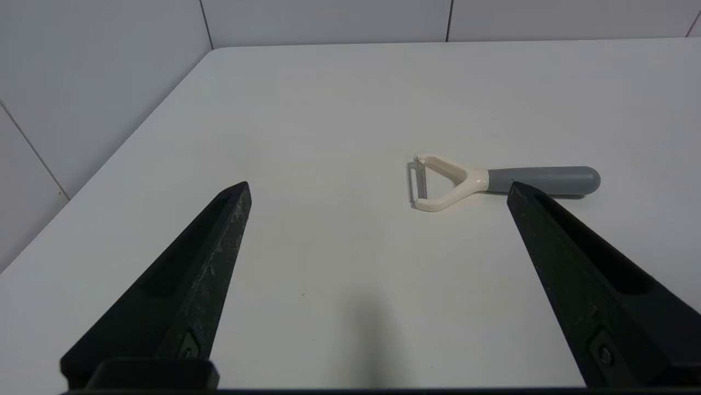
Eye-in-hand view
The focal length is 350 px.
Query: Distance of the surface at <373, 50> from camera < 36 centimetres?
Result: no
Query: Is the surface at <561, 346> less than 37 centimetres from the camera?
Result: yes
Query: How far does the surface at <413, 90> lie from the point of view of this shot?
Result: Approximately 46.0 centimetres.
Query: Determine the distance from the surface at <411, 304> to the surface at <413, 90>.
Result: Roughly 31.3 centimetres in a straight line.
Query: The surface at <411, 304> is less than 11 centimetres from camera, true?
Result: no
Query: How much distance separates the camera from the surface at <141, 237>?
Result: The surface at <141, 237> sits about 28.6 centimetres away.
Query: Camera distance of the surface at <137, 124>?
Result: 43.7 centimetres or so.
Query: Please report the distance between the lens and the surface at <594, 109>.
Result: 40.4 centimetres or so.
